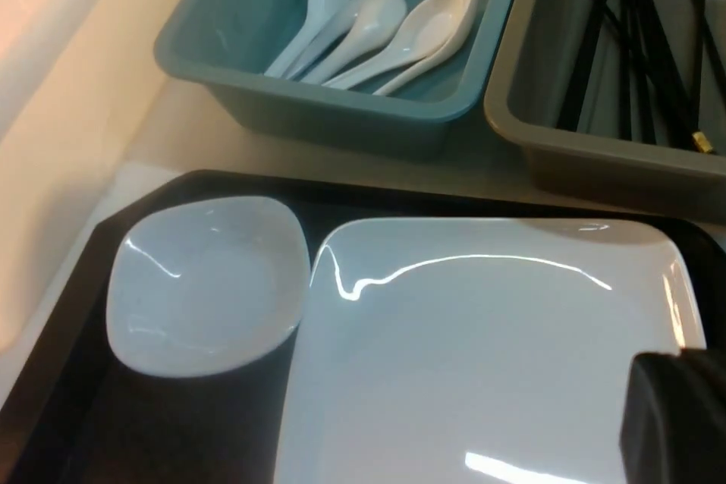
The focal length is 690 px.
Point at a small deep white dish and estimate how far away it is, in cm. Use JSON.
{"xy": [209, 281], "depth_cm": 46.5}
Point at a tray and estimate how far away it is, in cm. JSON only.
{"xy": [97, 424], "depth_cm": 42.2}
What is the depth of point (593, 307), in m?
0.424
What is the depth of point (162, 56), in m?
0.467
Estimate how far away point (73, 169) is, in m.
0.472
